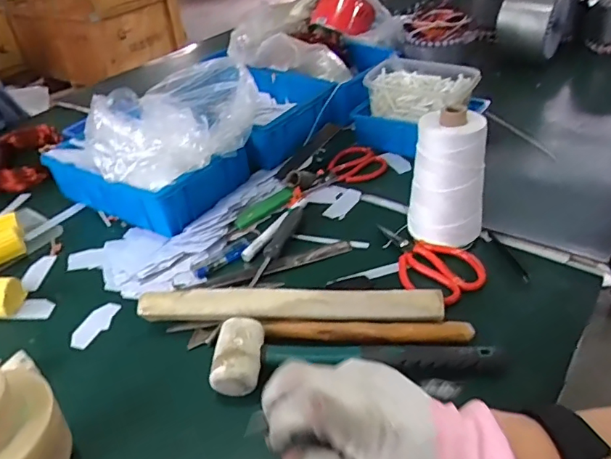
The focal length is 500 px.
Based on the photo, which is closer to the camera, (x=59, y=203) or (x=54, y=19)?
(x=59, y=203)

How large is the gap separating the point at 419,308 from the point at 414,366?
0.06 meters

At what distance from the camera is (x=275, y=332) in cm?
54.2

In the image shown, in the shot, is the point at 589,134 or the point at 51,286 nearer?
the point at 51,286

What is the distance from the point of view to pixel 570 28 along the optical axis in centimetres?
99.1

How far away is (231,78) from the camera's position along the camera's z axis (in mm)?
743

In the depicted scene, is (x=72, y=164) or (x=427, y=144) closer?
(x=427, y=144)

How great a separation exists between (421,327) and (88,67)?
2.49 m

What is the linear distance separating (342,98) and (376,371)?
61.6 cm

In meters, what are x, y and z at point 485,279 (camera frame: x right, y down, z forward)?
(0.207, 0.057, 0.576)

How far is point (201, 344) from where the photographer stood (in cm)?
55.7

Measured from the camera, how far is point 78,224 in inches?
29.85

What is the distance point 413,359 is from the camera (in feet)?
1.63

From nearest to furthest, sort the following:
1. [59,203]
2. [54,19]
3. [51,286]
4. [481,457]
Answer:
1. [481,457]
2. [51,286]
3. [59,203]
4. [54,19]

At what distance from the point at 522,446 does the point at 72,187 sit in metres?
0.71

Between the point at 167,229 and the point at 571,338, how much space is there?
51.4 cm

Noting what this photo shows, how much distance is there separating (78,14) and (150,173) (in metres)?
2.16

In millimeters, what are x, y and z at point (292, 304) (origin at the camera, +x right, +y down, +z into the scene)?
(-14, 82, 544)

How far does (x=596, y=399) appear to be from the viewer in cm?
142.8

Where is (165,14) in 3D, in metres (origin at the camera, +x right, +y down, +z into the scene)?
(-0.723, -1.104, 2.577)

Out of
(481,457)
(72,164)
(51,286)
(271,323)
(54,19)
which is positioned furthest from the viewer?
(54,19)

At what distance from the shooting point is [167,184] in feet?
2.20

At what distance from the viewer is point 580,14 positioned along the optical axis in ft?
3.23
